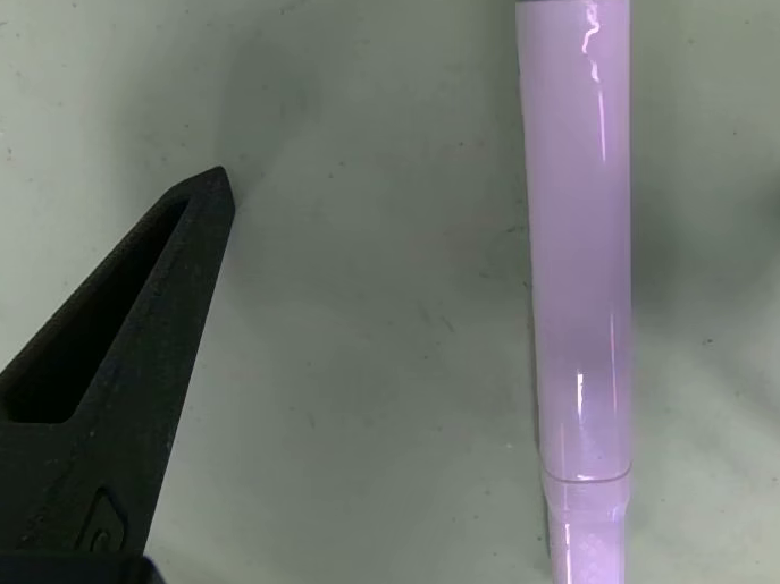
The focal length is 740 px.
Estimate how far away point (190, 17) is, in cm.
10.8
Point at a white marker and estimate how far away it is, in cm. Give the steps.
Location: (575, 278)
Opposite edges: (527, 226), (630, 224)
Span in the image = √((630 − 527)² + (226 − 224)²) = 103 px
Real span ≈ 1.5 cm
Depth = focal length × real span / span in the image = 740 × 1.5 / 103 = 10.8 cm
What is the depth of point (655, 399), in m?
0.131
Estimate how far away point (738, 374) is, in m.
0.129
